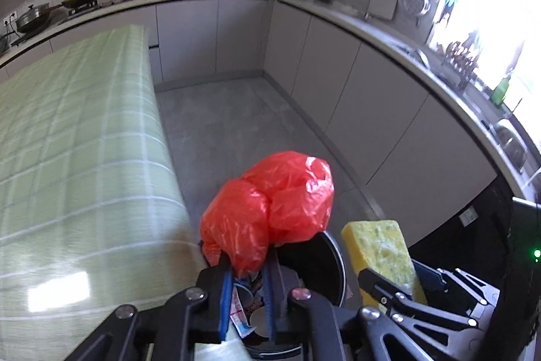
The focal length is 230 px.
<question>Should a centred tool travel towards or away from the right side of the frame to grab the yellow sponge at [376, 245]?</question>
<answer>towards</answer>
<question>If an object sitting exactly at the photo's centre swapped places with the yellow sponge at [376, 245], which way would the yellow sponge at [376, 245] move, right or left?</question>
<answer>left</answer>
